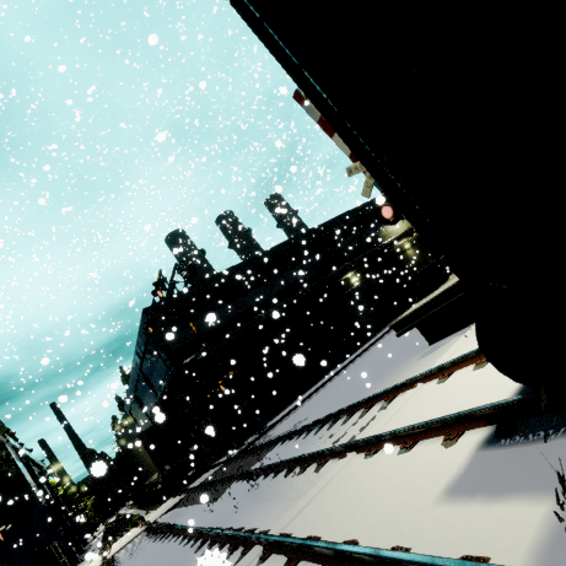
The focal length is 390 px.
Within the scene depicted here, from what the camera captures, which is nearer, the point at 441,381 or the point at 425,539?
the point at 425,539

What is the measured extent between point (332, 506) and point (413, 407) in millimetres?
2373

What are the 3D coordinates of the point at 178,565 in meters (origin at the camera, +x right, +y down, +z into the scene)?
(-2.12, 5.78, 7.50)

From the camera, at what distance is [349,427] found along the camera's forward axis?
27.9ft

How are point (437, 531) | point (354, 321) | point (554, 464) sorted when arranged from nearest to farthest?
point (554, 464), point (437, 531), point (354, 321)

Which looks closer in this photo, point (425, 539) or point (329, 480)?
point (425, 539)

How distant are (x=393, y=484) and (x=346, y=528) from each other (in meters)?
0.69

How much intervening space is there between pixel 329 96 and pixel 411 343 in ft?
46.0

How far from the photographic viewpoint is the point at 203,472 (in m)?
23.1

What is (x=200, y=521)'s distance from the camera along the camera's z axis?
10.2 meters

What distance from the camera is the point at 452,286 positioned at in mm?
3193

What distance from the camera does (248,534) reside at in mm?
5329

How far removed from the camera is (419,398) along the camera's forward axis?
6.60 meters

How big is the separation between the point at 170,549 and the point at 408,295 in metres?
31.4

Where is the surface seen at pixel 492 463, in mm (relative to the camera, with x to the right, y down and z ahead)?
(1813, 1571, 3226)

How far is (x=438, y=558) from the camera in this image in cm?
228

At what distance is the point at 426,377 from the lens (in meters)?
7.23

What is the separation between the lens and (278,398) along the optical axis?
2684 centimetres

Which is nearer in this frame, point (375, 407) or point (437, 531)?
point (437, 531)

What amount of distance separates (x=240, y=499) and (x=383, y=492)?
733cm

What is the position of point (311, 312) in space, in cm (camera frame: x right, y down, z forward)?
(230, 257, 3137)

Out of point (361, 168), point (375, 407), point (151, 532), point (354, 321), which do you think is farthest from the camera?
point (354, 321)

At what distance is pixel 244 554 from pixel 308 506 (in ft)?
3.63
